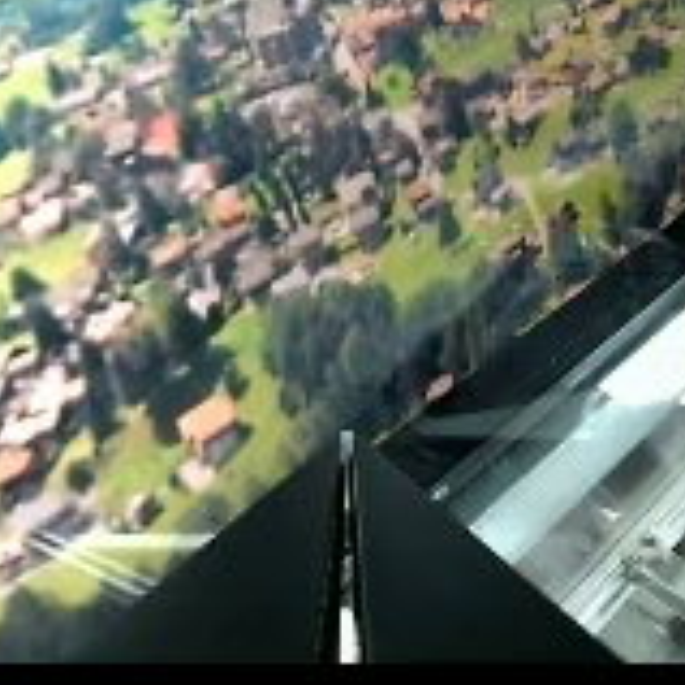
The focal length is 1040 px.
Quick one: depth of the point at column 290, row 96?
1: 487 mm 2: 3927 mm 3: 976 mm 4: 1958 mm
1
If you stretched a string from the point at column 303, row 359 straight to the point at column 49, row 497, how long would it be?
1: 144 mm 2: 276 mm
1
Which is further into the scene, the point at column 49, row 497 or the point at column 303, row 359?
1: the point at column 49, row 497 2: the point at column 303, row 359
2
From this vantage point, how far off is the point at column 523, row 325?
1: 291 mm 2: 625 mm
2
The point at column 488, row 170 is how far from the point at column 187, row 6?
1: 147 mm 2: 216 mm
2
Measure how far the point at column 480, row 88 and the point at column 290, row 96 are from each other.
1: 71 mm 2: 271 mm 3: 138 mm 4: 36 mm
3
